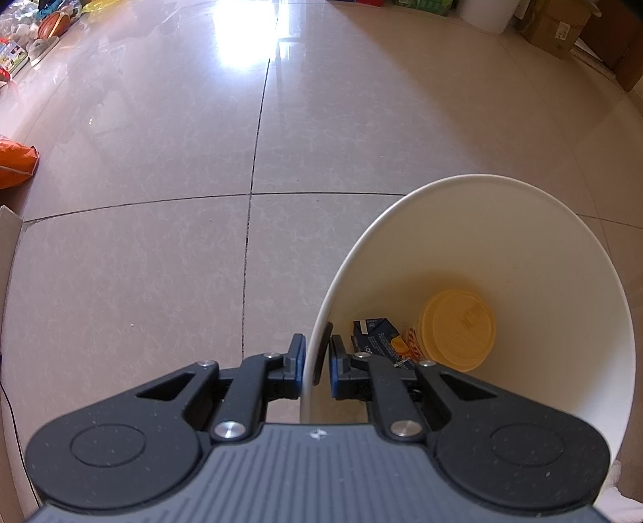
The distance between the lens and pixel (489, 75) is 63.7 centimetres.
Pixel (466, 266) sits 24.1 centimetres from the camera.
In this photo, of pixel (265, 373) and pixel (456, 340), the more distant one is pixel (456, 340).
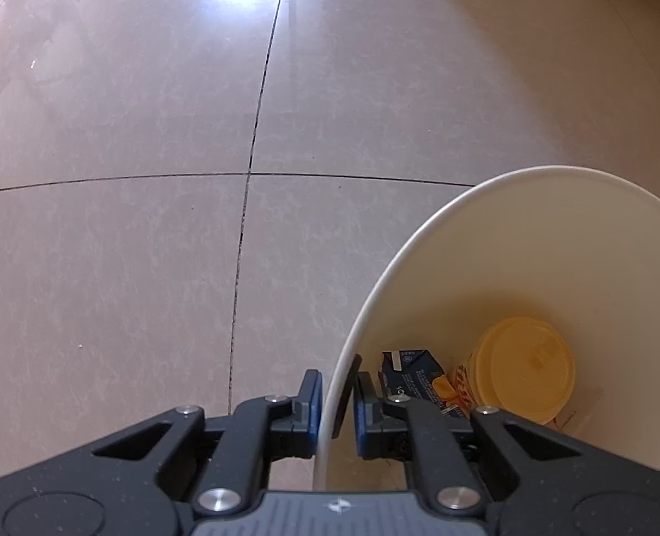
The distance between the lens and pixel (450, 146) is 48.5 centimetres.
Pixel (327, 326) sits 40.2 centimetres from the camera.
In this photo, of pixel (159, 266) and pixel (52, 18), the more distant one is pixel (52, 18).
